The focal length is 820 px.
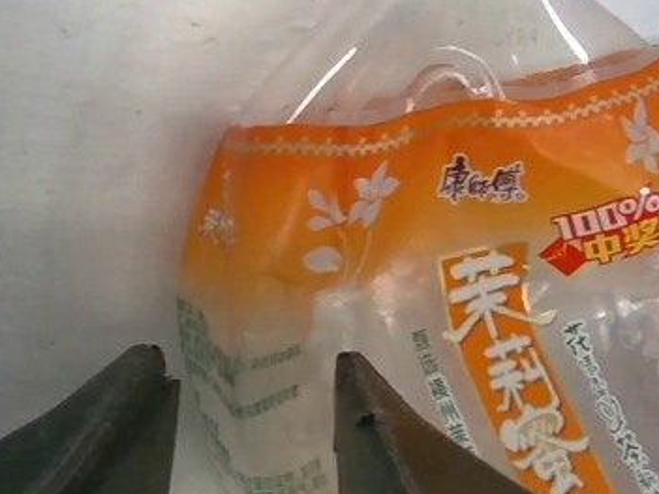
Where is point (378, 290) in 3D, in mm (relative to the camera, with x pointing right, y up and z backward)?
(8, -7, -130)

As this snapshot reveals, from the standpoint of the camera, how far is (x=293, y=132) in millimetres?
128

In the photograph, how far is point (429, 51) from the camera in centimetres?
13.7

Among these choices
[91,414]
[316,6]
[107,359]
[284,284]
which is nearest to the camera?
[91,414]

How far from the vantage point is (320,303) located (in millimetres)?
128

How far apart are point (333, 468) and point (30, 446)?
5.5 centimetres

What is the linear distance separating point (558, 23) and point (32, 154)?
94 millimetres

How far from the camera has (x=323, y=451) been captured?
0.13 m

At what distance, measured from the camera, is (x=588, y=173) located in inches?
5.34

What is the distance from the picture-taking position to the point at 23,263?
0.14 meters

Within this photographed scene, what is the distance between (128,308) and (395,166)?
0.06 metres

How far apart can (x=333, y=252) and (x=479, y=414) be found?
37 millimetres

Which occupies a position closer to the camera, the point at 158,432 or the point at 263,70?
the point at 158,432

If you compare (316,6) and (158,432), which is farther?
(316,6)

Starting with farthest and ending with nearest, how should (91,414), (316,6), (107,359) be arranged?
(316,6)
(107,359)
(91,414)

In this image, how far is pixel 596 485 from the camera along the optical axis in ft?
0.46

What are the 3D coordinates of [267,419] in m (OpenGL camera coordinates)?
(-0.010, -0.028, -0.131)

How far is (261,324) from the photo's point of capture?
12.8 centimetres

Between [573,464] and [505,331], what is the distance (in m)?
0.03

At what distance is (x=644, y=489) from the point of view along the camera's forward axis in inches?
5.69

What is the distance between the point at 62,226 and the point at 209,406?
0.136 feet

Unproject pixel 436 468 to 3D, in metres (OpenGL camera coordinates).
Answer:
(0.012, -0.024, -0.089)

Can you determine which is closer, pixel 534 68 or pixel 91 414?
pixel 91 414
